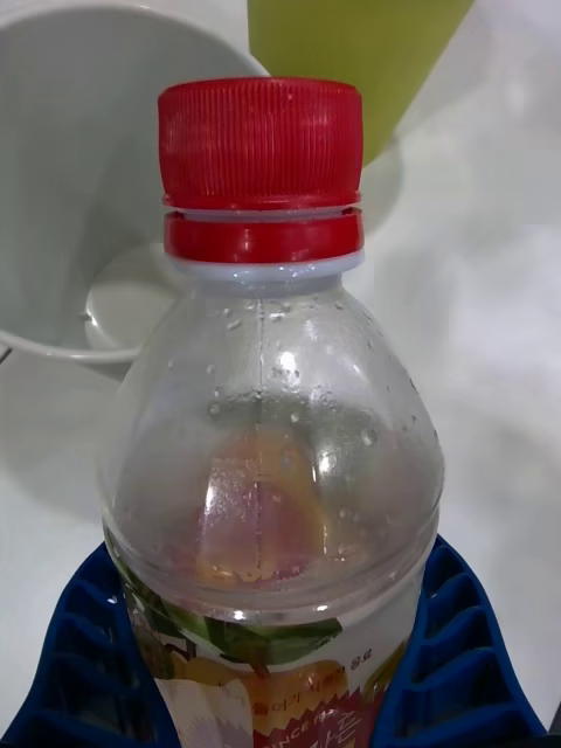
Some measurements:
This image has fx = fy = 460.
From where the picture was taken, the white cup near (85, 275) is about 41.9 centimeters away.
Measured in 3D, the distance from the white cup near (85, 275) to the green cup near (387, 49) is 30.7 centimeters.
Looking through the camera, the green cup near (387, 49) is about 32.9 centimeters away.
